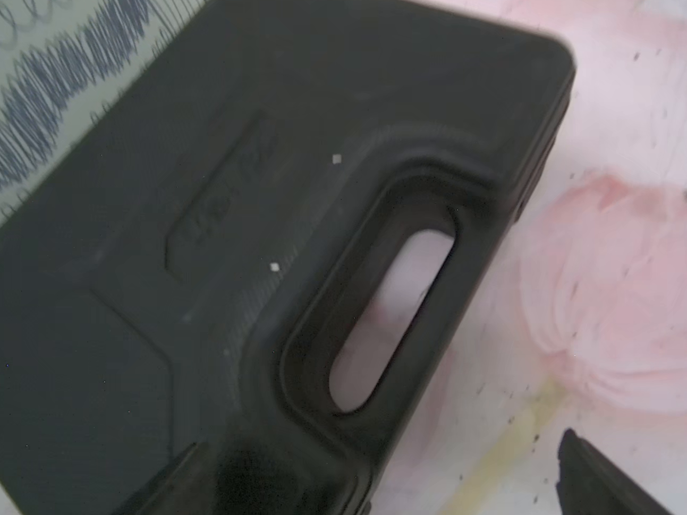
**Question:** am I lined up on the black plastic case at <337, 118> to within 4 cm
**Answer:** No

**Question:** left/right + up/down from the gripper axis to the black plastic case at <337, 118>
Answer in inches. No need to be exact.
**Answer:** To line the gripper up with the black plastic case at <337, 118> in its own frame, it should move 1 in left and 3 in up.

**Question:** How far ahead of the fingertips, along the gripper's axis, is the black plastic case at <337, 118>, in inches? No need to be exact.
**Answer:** The black plastic case at <337, 118> is 3 in ahead.

